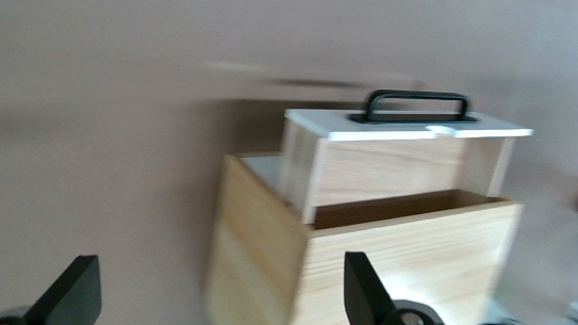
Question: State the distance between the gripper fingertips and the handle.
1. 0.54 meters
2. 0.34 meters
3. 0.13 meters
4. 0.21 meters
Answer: 2

